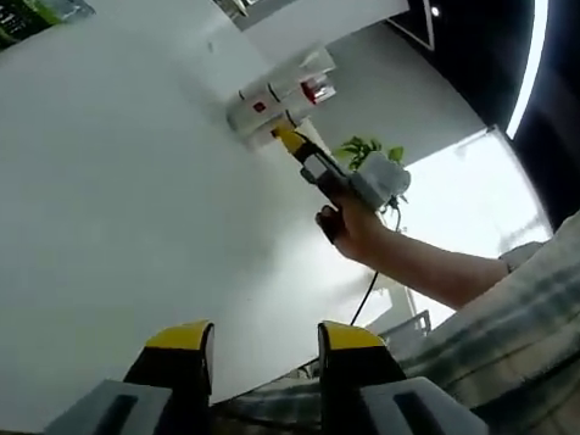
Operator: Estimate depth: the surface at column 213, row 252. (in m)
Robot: 0.22 meters
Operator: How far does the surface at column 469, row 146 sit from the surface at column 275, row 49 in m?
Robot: 2.34 meters
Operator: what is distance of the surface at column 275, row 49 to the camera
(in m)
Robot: 2.40 meters
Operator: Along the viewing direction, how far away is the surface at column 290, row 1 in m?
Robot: 1.94 meters
